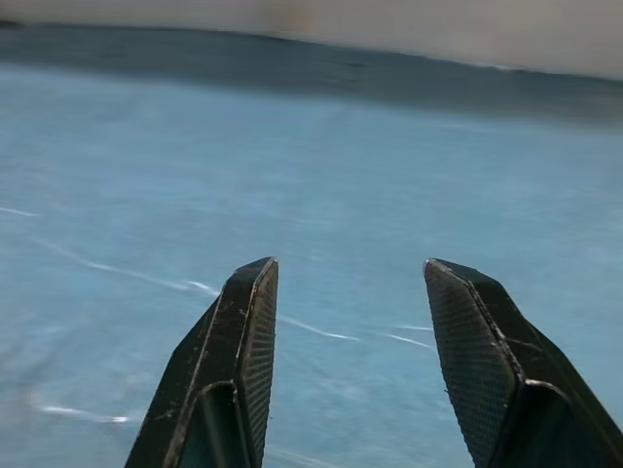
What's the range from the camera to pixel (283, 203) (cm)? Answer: Roughly 26 cm from the viewpoint.
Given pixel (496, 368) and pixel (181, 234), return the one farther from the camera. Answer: Pixel (181, 234), it's more distant.
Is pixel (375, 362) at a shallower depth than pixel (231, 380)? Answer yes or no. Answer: No.
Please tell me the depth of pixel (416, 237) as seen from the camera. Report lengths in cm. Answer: The depth is 24 cm.
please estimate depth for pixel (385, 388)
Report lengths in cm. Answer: 16 cm from the camera.
